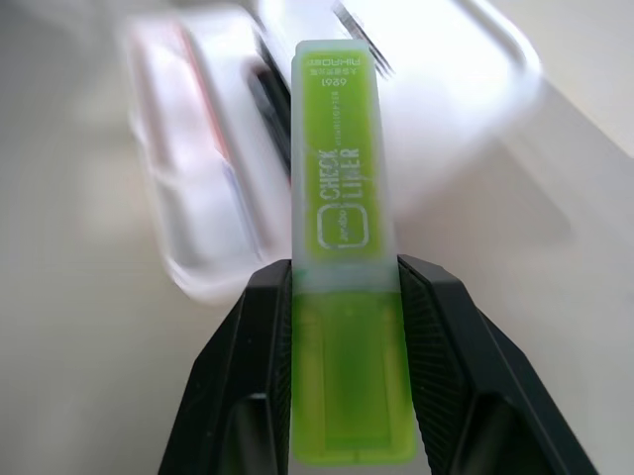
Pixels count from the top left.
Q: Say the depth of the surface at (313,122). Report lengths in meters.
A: about 0.107 m
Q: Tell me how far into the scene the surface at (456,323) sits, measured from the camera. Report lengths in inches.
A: about 2.6 in
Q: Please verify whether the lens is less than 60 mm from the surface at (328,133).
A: nope
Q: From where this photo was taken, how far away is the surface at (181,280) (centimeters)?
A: about 15.6 cm
